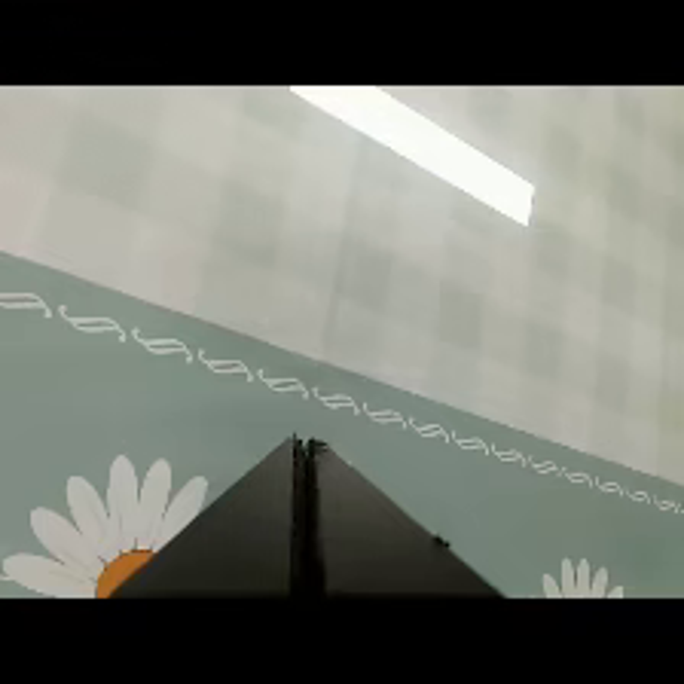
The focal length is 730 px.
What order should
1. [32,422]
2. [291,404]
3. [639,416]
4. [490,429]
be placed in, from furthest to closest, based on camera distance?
1. [639,416]
2. [490,429]
3. [291,404]
4. [32,422]

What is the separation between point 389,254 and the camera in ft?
1.43

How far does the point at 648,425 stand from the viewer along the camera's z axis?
21.95 inches

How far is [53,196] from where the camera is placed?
33.0 cm

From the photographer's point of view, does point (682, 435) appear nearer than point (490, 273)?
No

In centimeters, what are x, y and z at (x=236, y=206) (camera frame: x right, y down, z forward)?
(-4.3, -7.7, 38.2)

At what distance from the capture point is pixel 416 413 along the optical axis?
43.1 cm

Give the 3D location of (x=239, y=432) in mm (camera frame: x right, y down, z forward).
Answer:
(-39, 39, 365)

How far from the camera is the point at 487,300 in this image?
1.567ft

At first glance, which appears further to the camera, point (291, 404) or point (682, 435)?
point (682, 435)

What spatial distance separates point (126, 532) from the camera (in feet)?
1.07

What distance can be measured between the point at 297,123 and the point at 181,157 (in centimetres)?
7.8

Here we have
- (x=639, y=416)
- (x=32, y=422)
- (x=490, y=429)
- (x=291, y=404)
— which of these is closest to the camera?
(x=32, y=422)

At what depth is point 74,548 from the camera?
0.31 m

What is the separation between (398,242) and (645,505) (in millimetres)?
281

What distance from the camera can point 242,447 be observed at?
0.36 metres

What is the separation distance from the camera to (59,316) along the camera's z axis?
0.32 m

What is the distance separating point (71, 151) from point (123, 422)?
0.13 metres

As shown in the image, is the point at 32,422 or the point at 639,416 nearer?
the point at 32,422

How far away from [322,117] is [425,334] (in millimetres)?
141

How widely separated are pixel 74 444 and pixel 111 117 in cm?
15.6

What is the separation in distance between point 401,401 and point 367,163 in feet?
0.47

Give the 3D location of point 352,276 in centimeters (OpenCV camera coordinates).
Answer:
(1.9, -4.4, 41.9)
